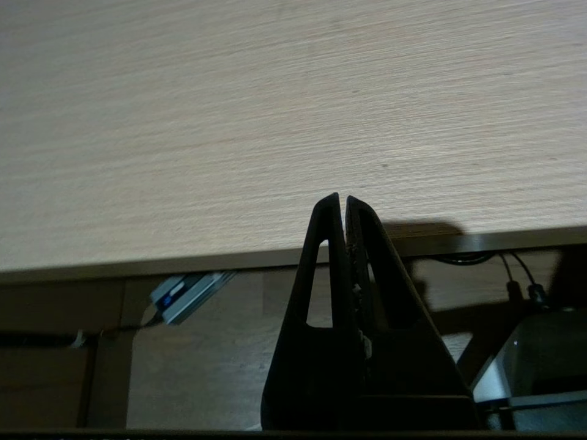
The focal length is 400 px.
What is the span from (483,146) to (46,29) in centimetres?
39.3

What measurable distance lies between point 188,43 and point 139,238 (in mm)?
169

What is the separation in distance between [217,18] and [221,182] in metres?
0.152

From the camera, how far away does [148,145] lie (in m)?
0.293

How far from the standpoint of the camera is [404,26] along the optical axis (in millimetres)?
270

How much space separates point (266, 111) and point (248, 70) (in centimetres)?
4.3

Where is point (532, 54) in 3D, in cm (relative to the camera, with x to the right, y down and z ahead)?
(14.8, -10.3, 23.9)

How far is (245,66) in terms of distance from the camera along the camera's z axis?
0.298 meters

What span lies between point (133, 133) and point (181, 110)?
0.040m

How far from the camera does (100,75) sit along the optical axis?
336 mm

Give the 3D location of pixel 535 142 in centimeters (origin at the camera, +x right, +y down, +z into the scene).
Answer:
(13.6, -4.4, 21.6)

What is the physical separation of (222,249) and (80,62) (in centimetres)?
23.9

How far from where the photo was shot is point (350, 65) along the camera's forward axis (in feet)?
0.890

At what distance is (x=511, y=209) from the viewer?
0.651 feet

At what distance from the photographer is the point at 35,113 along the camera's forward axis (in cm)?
33.9

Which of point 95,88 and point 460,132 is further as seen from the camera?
point 95,88

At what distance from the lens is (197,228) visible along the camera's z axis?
0.791 feet

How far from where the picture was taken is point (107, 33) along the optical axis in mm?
349

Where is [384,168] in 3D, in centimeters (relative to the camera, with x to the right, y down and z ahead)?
(5.4, -3.0, 23.1)
